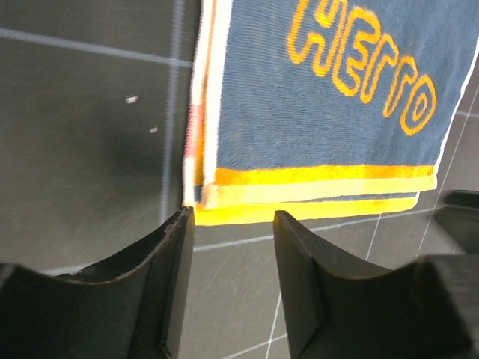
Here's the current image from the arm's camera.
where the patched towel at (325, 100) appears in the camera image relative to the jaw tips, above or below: Above
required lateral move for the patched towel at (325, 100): Right
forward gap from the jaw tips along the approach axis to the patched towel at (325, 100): 7.9 centimeters
